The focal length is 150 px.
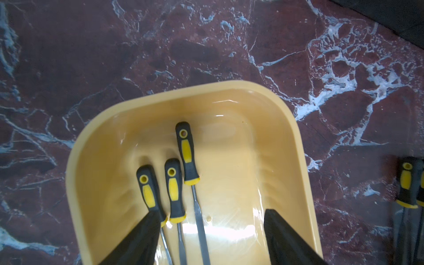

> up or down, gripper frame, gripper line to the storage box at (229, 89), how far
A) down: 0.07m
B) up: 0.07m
B
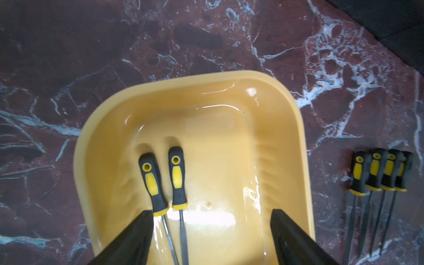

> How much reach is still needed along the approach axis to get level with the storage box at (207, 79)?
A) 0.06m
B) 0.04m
B
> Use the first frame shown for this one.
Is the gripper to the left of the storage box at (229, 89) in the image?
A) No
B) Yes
B
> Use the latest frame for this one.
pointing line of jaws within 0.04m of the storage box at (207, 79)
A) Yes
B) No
B
